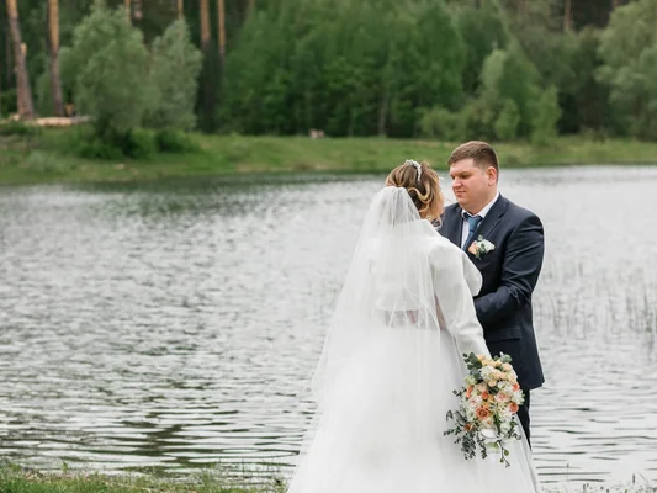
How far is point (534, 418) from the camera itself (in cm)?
1566

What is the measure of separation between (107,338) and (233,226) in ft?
74.4

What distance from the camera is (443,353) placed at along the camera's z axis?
25.6 ft

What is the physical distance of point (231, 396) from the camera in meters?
17.4

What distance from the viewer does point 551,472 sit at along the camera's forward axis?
12.8 metres

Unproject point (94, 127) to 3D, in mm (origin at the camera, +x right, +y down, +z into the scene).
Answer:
(-12342, -6268, 76037)

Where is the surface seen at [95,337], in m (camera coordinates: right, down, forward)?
(-3.74, 1.46, 23.18)

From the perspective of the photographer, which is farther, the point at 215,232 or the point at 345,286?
the point at 215,232

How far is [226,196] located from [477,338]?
52347 millimetres

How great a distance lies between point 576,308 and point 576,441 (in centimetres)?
980

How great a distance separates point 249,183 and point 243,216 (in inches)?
823

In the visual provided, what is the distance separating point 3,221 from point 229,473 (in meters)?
36.9

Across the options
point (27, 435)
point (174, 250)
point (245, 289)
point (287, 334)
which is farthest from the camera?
point (174, 250)

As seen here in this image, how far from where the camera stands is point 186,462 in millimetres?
13418

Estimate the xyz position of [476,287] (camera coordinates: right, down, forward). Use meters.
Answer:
(0.80, 0.22, 7.77)

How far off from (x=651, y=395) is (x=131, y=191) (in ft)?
159

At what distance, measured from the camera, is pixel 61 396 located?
17682 mm

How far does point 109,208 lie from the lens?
52.8 meters

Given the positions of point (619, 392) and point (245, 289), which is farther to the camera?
point (245, 289)

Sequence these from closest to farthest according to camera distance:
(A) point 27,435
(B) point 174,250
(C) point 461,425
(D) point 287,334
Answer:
(C) point 461,425 → (A) point 27,435 → (D) point 287,334 → (B) point 174,250

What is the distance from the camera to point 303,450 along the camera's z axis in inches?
347

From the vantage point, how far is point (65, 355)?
2121 cm

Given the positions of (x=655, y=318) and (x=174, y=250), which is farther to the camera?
(x=174, y=250)
